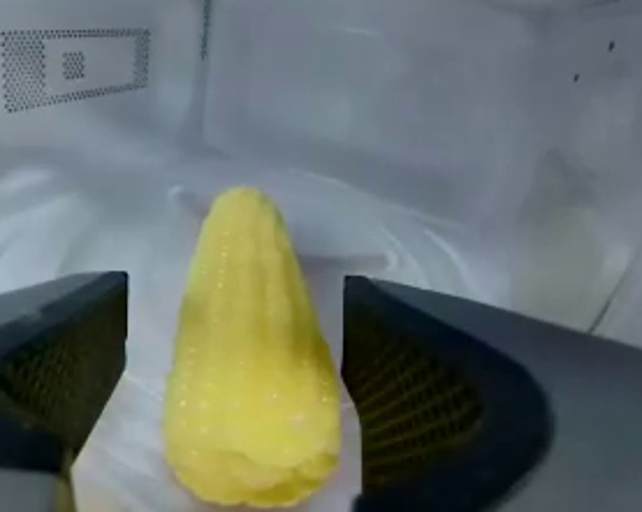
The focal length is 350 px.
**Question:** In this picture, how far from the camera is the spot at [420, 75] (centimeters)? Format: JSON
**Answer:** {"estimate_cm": 24.8}

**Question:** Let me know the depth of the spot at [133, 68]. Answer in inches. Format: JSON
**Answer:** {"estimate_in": 9.6}

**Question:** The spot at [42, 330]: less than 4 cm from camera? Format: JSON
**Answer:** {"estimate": false}

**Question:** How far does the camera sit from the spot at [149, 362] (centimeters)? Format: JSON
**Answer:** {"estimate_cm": 14.9}

